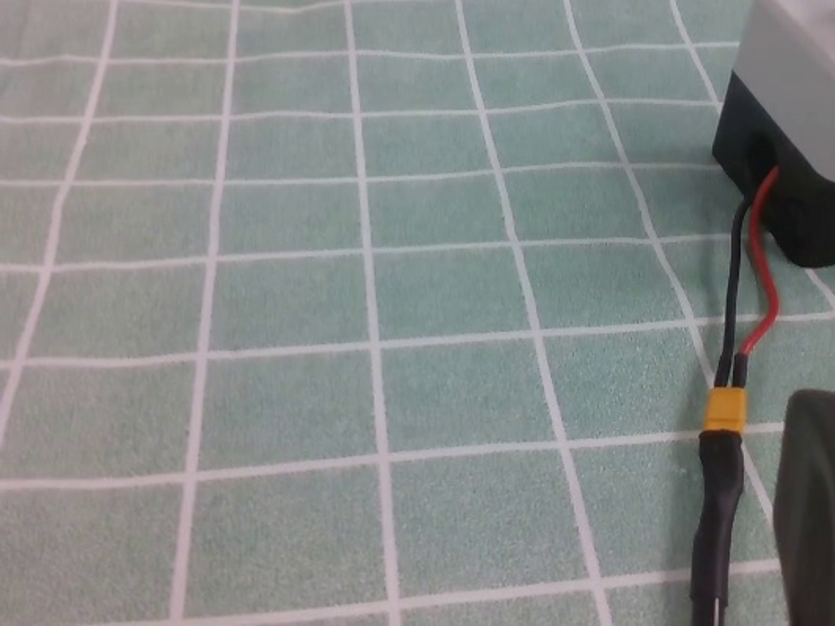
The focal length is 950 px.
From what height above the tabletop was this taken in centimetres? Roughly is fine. 21 cm.
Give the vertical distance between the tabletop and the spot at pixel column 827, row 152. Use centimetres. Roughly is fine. 4 cm.
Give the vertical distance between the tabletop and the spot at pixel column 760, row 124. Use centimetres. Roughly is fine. 3 cm.
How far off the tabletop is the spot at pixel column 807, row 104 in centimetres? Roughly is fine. 5 cm.
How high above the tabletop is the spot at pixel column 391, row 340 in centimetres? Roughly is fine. 0 cm.
